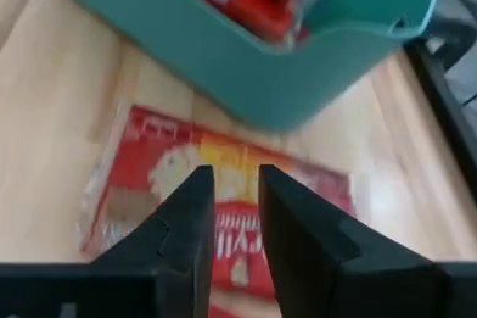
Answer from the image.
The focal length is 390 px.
> I need to line up with the teal basket @ (271, 84). How far sideways?
33 millimetres to the right
> What's the approach distance from the fingertips to the teal basket @ (271, 84)?
~145 millimetres
